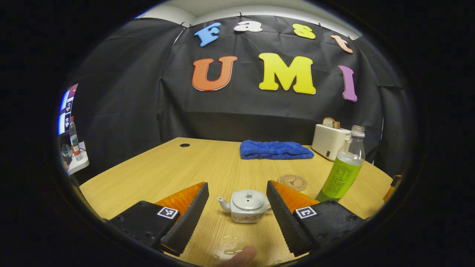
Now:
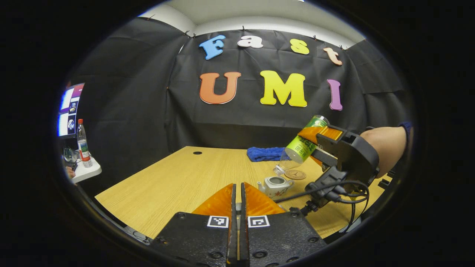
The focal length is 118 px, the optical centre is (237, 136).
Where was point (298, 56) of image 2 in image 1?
[304, 39]
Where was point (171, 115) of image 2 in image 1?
[164, 105]
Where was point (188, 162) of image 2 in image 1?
[170, 155]
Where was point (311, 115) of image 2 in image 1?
[321, 104]
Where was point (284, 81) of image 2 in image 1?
[287, 64]
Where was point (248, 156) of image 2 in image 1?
[239, 151]
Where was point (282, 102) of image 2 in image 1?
[286, 88]
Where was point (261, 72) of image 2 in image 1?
[260, 55]
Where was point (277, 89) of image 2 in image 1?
[279, 73]
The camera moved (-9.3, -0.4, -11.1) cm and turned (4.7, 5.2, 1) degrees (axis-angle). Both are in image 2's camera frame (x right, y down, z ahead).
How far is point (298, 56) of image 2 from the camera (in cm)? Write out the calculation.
In image 1: (304, 39)
Lens distortion: too large to triangulate
Estimated depth ≈ 67.6 cm
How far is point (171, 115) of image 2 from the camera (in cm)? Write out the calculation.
In image 1: (164, 105)
Lens distortion: too large to triangulate
Estimated depth ≈ 78.9 cm
